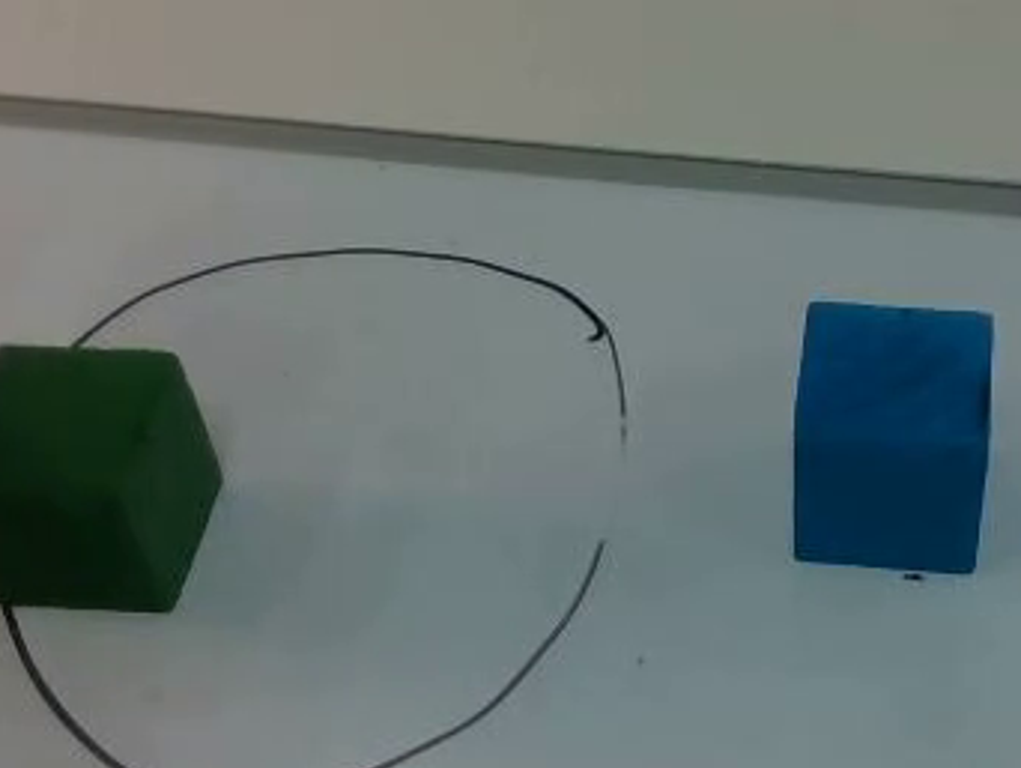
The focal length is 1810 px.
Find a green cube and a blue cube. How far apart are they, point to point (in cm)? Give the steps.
Green cube: at (76, 488), depth ≈ 44.3 cm
Blue cube: at (894, 378), depth ≈ 45.5 cm
Offset in the image plane ≈ 20.1 cm
Depth offset = 45.5 - 44.3 = 1.2 cm
Distance = sqrt(offset in the image plane^2 + depth offset^2) = sqrt(20.1^2 + 1.2^2) = 20.1 cm
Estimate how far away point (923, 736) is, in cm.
44.6
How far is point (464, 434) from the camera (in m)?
0.521
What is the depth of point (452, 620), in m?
0.476
